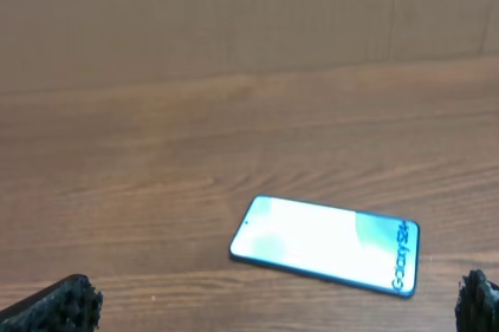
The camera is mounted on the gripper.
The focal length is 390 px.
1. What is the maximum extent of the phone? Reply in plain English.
Estimated 6.1 in.
